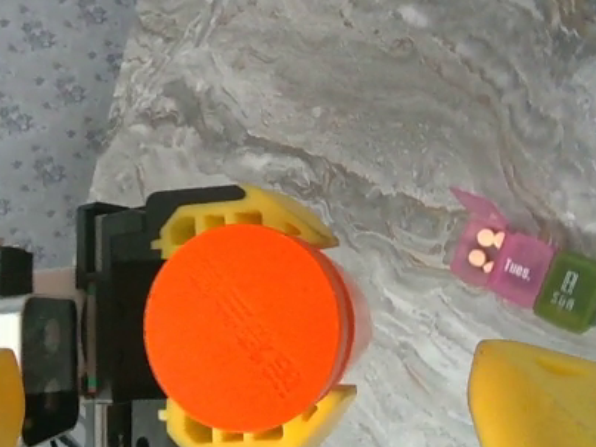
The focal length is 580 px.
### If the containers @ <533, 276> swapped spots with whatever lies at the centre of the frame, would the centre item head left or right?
Right

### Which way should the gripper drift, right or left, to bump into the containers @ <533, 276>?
Right

